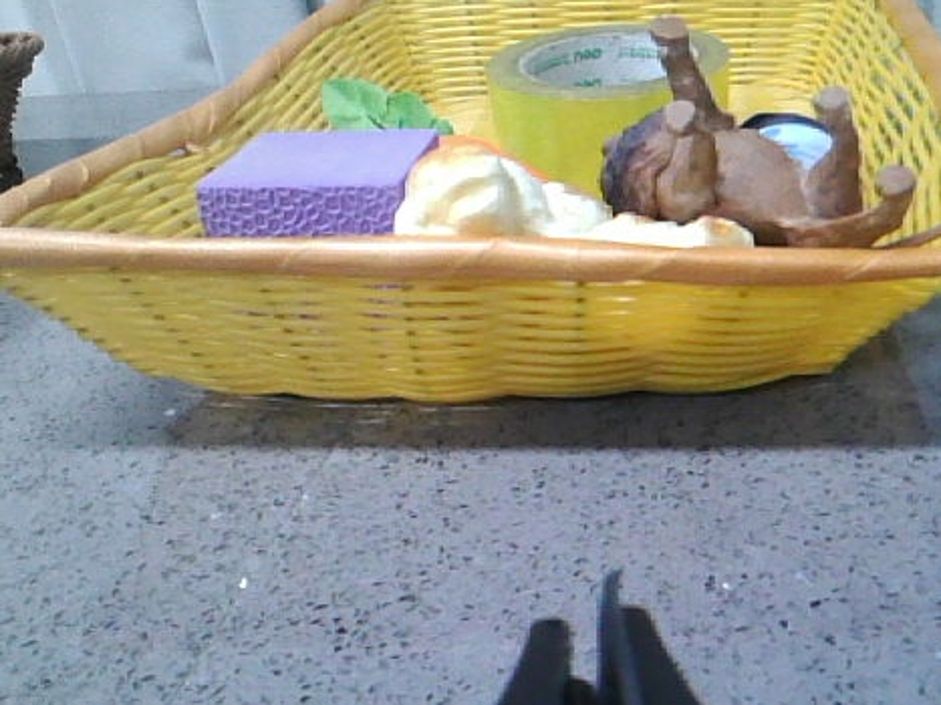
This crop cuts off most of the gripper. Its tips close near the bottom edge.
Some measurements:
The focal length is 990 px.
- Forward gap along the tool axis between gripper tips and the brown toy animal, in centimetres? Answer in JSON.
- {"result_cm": 19.1}
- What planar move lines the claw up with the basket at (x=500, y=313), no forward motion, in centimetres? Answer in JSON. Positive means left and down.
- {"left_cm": 2.3, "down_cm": -0.7}
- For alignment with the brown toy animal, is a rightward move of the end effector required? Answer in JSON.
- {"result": true}
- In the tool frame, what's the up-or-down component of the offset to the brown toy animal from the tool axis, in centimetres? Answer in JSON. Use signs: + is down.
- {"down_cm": -4.1}
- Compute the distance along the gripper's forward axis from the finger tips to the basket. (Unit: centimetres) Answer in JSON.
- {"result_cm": 15.1}
